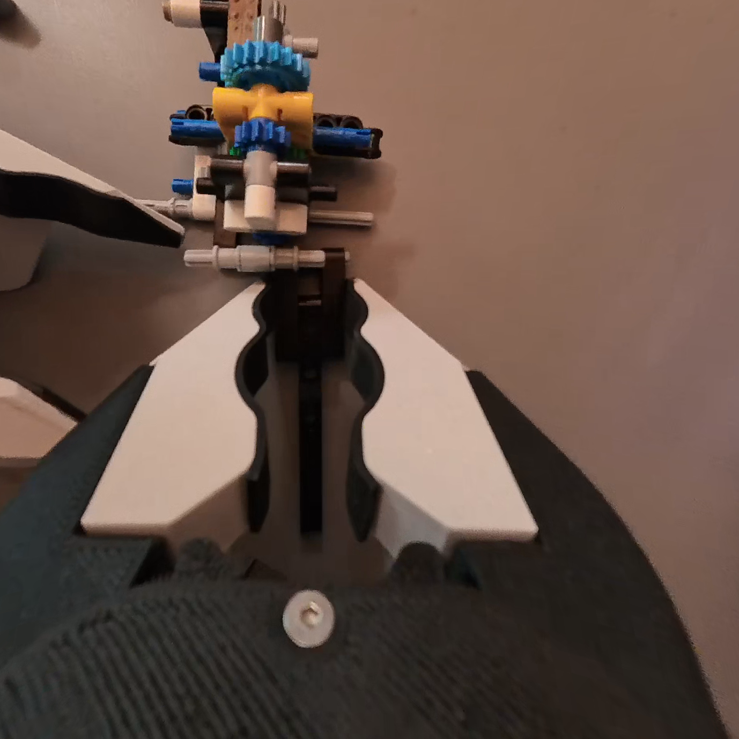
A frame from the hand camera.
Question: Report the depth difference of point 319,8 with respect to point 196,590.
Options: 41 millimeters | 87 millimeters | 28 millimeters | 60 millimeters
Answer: 87 millimeters

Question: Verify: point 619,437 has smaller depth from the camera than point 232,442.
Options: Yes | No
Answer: No

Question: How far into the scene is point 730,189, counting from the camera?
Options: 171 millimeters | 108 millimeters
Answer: 171 millimeters

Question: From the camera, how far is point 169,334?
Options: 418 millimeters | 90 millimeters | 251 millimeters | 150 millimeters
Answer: 150 millimeters

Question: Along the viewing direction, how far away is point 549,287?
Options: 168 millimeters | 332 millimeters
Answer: 168 millimeters

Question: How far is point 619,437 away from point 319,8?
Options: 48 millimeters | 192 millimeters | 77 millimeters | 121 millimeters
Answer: 192 millimeters

